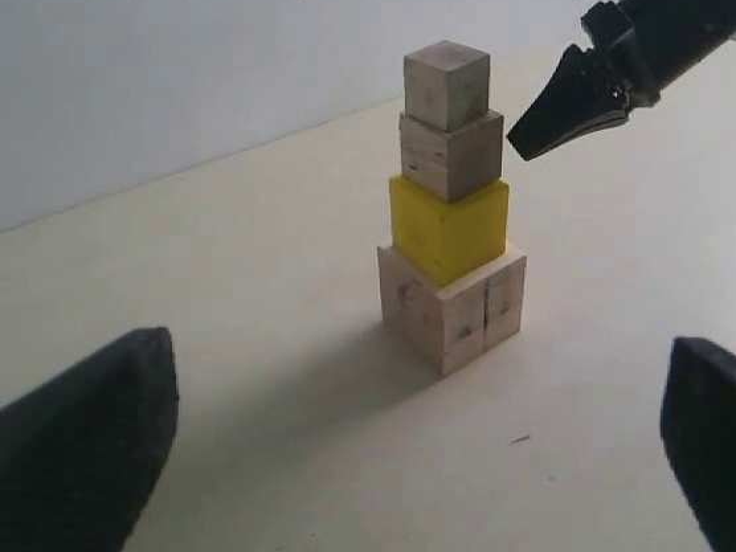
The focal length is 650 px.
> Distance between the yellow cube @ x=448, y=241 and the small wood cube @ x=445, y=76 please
110 mm.
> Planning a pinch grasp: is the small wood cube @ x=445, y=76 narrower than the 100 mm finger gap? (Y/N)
Y.
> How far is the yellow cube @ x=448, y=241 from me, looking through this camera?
427 mm.
